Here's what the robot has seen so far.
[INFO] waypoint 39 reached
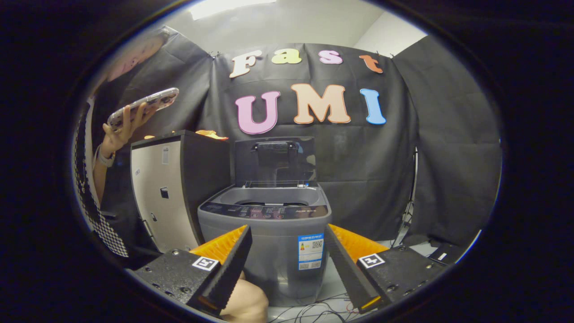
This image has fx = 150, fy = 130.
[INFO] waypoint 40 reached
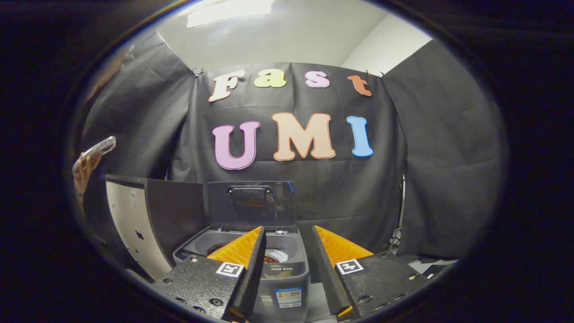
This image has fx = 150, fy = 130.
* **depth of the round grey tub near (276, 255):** 456mm
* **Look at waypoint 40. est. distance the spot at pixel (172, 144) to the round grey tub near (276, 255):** 935mm
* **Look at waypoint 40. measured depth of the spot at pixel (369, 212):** 792mm
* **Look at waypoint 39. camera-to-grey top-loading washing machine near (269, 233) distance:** 263mm
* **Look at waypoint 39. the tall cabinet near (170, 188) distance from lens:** 307mm
